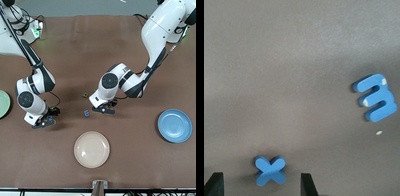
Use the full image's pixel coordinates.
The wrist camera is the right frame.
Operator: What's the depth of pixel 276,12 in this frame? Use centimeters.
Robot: around 16.2 centimeters
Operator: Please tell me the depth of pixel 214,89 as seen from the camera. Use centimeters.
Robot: around 15.7 centimeters
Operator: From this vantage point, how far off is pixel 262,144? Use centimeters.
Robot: around 16.9 centimeters
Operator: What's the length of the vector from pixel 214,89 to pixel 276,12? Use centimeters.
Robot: around 7.6 centimeters
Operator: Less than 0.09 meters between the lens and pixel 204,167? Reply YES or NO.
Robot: NO
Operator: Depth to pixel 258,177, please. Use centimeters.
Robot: around 16.4 centimeters
